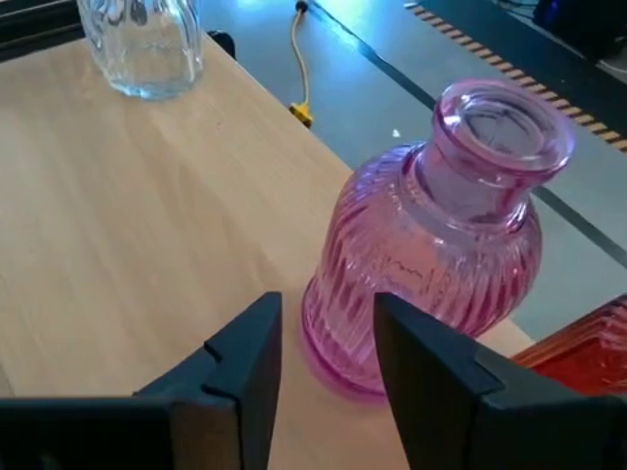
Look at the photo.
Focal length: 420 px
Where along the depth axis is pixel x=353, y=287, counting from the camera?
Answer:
approx. 14.0 cm
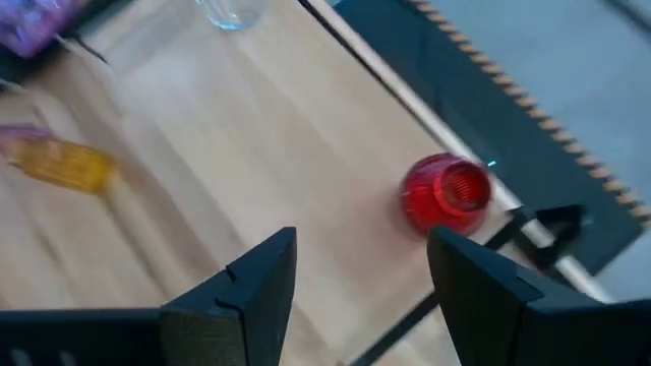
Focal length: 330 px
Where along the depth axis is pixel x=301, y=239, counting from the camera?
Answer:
approx. 30.3 cm
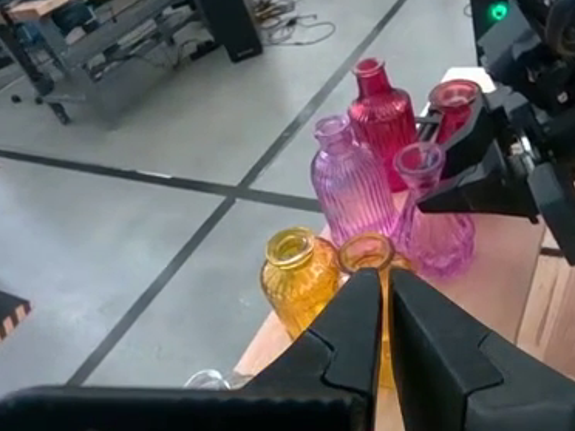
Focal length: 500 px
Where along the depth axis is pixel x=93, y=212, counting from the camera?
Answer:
approx. 269.9 cm
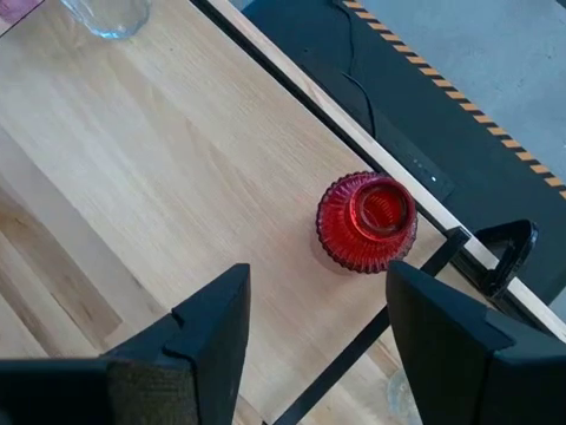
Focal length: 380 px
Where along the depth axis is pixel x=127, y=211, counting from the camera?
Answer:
approx. 31.2 cm
